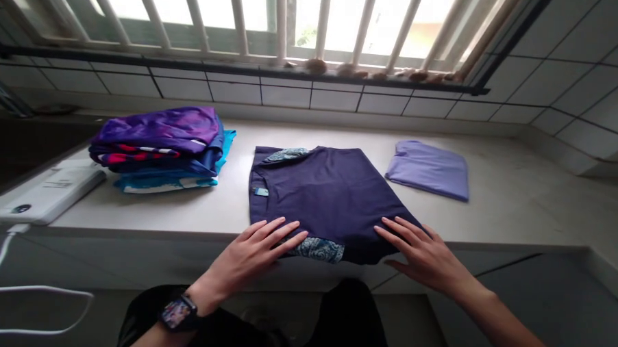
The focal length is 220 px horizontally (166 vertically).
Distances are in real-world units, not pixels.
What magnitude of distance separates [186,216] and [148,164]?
13.5 centimetres

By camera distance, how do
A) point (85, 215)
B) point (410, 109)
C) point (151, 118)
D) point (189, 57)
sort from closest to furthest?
point (85, 215)
point (151, 118)
point (189, 57)
point (410, 109)

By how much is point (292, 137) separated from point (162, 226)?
48.4 cm

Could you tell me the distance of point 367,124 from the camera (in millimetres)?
766

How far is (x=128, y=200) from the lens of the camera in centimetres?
38.7

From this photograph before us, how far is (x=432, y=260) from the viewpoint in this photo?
0.31 m

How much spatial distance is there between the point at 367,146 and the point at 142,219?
566 mm

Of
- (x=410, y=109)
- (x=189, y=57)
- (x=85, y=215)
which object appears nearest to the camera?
(x=85, y=215)

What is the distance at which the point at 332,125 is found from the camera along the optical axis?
31.03 inches

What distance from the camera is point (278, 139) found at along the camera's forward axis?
69.3 cm

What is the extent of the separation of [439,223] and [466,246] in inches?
2.74

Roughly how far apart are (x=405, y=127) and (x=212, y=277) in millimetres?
786

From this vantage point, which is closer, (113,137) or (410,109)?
(113,137)

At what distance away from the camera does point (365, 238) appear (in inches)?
13.89

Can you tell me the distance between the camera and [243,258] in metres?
0.30

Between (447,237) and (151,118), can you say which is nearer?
(447,237)

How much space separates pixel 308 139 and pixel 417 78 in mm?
373

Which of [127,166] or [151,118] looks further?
[151,118]

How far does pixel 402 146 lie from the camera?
0.60 meters

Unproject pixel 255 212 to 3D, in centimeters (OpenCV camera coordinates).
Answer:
(-9.5, 9.2, 38.2)

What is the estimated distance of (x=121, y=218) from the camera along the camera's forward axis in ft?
1.18

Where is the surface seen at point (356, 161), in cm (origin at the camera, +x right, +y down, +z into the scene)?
(11.7, -3.7, 52.5)

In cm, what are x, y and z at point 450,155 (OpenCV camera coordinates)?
(39.1, -6.6, 59.3)
